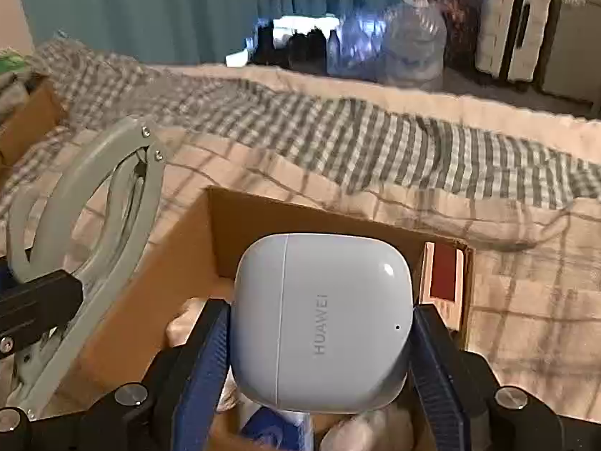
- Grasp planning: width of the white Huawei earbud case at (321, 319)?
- 4.7 centimetres.
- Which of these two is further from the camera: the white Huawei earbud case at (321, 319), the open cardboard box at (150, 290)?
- The open cardboard box.
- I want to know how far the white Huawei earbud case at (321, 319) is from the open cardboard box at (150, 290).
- 22.3 centimetres.
